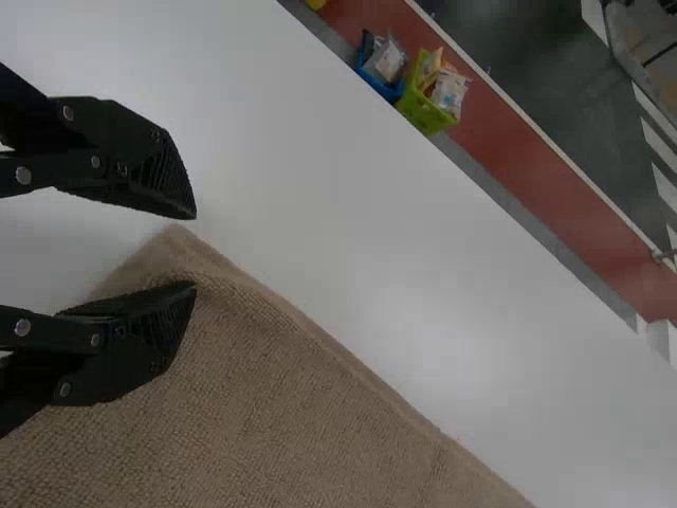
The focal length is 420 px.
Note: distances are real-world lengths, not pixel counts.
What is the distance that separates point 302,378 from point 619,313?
2.63 m

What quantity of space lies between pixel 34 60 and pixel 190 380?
0.19 meters

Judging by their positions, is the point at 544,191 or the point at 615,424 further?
the point at 544,191

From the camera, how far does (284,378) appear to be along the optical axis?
216 millimetres

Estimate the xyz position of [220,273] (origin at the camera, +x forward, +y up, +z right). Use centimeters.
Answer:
(21.6, -1.2, -6.1)

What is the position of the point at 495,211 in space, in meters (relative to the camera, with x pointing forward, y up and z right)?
(0.403, 0.038, 0.154)

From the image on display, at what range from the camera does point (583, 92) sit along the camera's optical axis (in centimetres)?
381.5

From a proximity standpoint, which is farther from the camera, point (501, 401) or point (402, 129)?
point (402, 129)

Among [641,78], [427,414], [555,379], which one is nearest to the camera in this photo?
[427,414]

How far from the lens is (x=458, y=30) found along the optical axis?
2770mm

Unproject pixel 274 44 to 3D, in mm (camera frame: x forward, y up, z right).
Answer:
(326, 162, -50)

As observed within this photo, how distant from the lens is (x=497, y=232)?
0.39 meters

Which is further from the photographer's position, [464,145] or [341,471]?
[464,145]

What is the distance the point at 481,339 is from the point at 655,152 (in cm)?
526.0

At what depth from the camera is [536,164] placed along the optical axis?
253.3 cm

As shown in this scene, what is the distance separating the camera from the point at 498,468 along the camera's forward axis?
0.27 m

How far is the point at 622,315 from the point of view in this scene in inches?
90.99

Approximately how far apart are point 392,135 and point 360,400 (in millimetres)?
227

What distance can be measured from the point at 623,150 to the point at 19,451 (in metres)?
4.60

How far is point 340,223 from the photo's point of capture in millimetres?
287

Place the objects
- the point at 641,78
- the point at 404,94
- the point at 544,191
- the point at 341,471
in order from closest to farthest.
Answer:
the point at 341,471 < the point at 404,94 < the point at 544,191 < the point at 641,78

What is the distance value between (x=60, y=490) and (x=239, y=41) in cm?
29.1

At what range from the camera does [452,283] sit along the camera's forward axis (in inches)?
12.80
